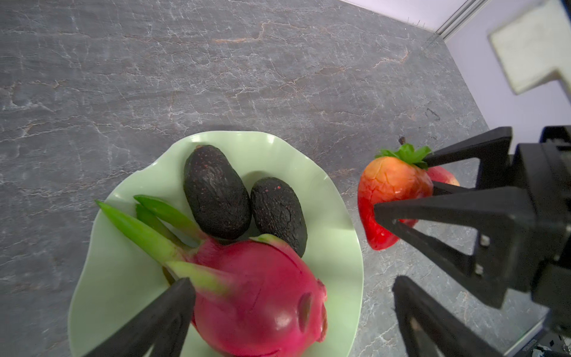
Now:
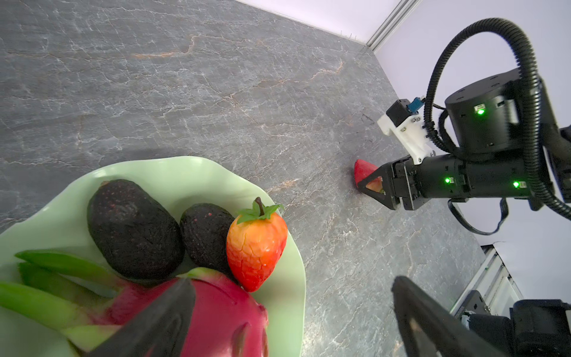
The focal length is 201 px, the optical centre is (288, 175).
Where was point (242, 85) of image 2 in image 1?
[305, 71]
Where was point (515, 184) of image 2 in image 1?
moved
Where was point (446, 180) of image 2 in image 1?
moved
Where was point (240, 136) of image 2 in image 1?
[301, 120]
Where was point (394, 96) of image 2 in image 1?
[465, 91]
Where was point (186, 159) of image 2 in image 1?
[259, 134]
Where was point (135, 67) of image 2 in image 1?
[215, 51]
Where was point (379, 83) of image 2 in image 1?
[448, 76]
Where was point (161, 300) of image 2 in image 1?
on the gripper
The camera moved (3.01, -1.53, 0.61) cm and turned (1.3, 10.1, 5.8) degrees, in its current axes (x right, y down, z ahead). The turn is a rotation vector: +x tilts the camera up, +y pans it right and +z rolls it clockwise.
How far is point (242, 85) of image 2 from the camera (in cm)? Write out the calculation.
In image 1: (305, 71)
Lens distortion: small, but non-square pixels can throw off triangulation
Depth by eye ≈ 35.1 cm
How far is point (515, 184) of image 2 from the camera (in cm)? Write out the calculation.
In image 1: it moved, so can't triangulate
Depth by eye ≈ 20.1 cm
